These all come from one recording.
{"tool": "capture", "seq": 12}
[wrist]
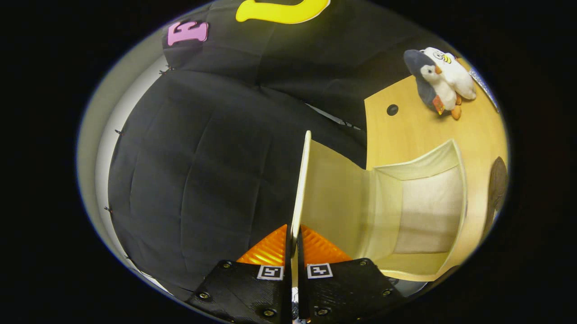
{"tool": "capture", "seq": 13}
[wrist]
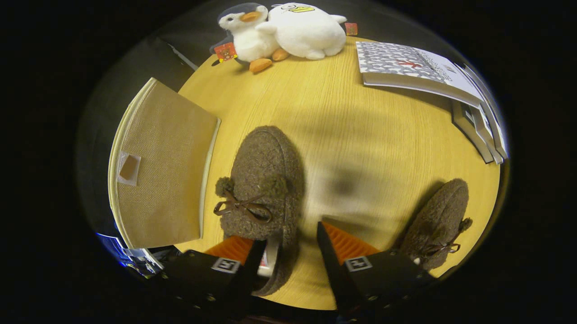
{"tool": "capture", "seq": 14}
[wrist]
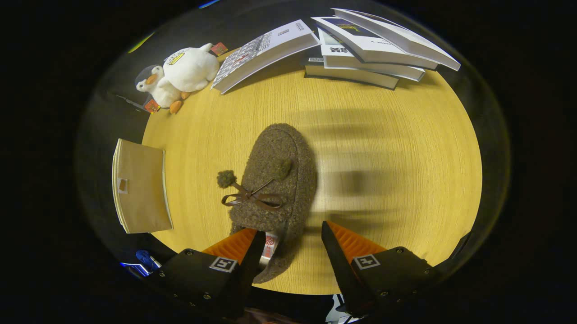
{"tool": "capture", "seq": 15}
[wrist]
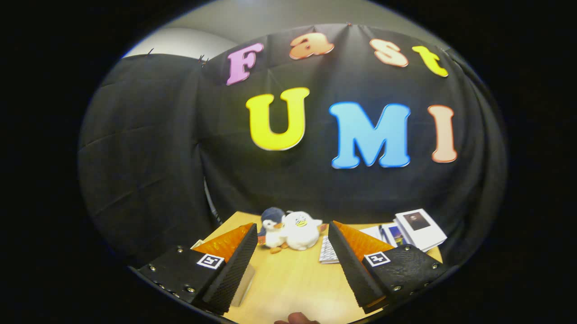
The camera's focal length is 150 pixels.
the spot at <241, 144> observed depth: 779 millimeters.
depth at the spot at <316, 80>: 549 millimeters.
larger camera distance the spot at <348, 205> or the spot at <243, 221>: The spot at <243, 221>.
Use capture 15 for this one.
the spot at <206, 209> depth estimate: 988 millimeters.
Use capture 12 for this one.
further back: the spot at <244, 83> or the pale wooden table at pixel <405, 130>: The spot at <244, 83>.
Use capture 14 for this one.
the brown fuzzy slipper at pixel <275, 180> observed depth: 144 millimeters.
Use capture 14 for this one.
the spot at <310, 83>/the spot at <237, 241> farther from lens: The spot at <310, 83>.
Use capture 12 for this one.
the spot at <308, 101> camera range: 846 millimeters.
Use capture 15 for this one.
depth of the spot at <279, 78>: 607 millimeters.
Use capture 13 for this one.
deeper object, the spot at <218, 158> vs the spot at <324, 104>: The spot at <218, 158>.
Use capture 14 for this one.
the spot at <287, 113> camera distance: 224 millimeters.
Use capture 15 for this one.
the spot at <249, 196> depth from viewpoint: 872 millimeters.
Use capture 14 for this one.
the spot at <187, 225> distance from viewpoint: 269 millimeters.
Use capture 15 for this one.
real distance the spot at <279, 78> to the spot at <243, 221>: 929 millimeters.
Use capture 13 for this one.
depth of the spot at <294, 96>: 220 millimeters.
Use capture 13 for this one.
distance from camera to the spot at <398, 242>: 145 millimeters.
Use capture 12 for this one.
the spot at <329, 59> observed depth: 439 millimeters.
